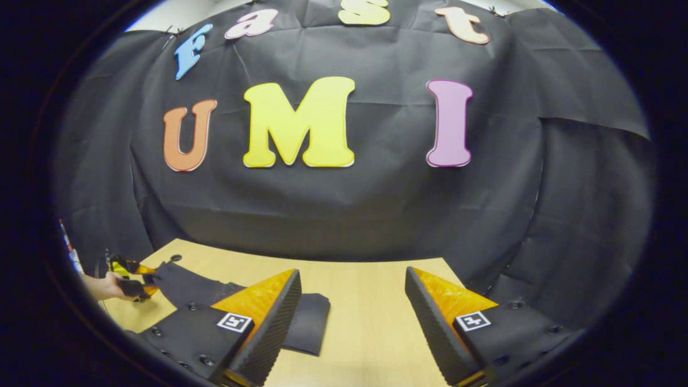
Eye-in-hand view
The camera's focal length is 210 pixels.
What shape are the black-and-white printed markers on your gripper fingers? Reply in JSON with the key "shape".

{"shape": "square"}

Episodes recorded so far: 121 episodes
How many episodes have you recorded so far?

121 episodes

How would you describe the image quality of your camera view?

The view is well lit but slightly soft, with strong fisheye distortion and dark corners.

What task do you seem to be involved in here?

It looks like handling or folding a piece of dark cloth on a table, with another gripper held at the left.

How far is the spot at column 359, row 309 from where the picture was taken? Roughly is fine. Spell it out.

four hundred seventy-five millimetres

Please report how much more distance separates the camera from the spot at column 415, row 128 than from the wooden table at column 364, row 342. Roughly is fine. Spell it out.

two hundred thirty-two millimetres

